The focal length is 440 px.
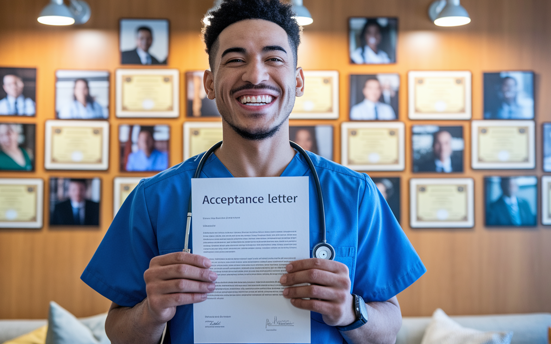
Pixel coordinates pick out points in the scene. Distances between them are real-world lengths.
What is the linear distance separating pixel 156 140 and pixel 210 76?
73.9 inches

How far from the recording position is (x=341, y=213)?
3.84ft

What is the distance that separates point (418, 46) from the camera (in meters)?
3.04

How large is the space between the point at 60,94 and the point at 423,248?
266cm

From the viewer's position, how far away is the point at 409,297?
3.03 m

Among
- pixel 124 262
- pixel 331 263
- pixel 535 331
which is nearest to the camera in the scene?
pixel 331 263

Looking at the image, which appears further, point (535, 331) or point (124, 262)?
point (535, 331)

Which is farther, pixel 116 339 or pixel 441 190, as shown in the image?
pixel 441 190

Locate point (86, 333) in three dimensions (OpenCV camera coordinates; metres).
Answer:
(-1.06, 0.91, 2.48)

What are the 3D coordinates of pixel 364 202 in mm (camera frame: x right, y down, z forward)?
(238, 81, 1198)

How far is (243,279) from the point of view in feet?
3.32

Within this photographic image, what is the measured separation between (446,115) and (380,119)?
448 mm

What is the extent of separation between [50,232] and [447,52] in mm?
2943

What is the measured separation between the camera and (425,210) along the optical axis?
9.90 ft

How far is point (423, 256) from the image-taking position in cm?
301

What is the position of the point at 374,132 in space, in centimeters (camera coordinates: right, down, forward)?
(67, -27, 301)

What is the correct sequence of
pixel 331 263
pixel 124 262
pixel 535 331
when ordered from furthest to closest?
pixel 535 331, pixel 124 262, pixel 331 263

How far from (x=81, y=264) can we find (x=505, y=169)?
9.62 ft

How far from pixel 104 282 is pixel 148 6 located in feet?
7.72

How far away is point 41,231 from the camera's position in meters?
2.95

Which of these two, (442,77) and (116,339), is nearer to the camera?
(116,339)

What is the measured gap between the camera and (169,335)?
1.12 metres

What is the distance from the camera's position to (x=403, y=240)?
4.10 feet
